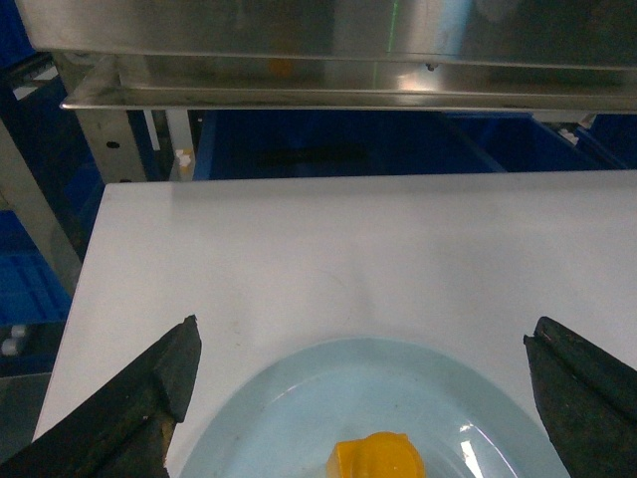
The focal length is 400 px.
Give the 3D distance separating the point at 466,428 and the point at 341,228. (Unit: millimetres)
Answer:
My estimate is 154 millimetres.
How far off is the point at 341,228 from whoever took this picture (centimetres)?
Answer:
It's 29.7 centimetres away.
